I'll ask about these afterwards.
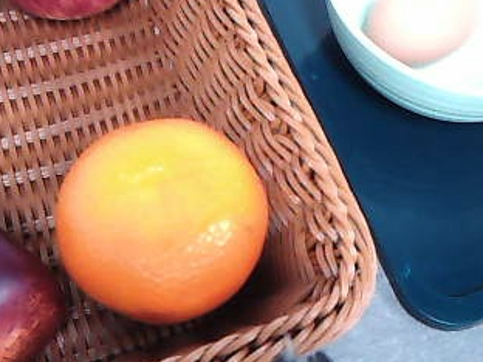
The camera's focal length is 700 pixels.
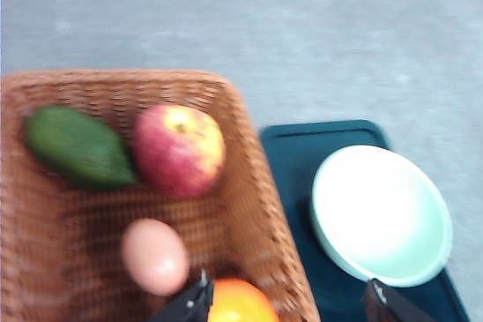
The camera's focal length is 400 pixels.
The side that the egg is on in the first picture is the right.
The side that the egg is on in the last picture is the left.
